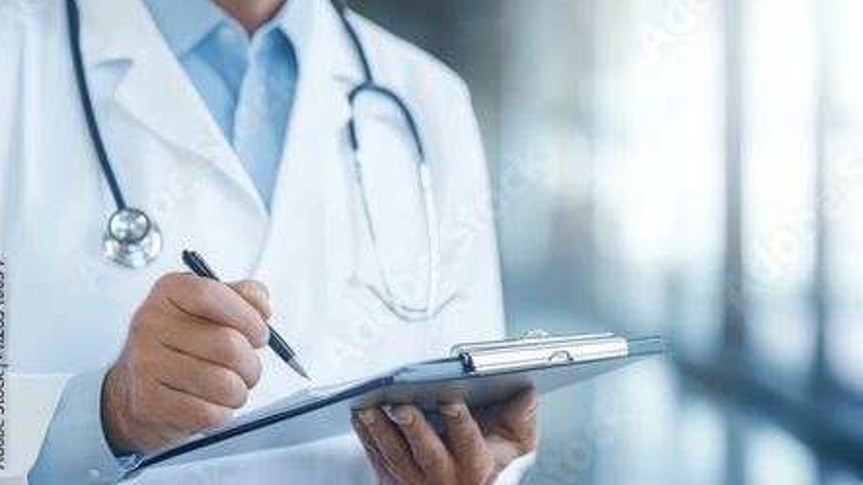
From one end to the other, the clipboard at pixel <419, 390> is roughly 307 mm.
A straight line from the clipboard at pixel <419, 390> to the black pen at pixel <273, 334> would be 93 mm long.
In this image, the depth of the stethoscope at pixel <145, 232> is roughly 1054 mm.
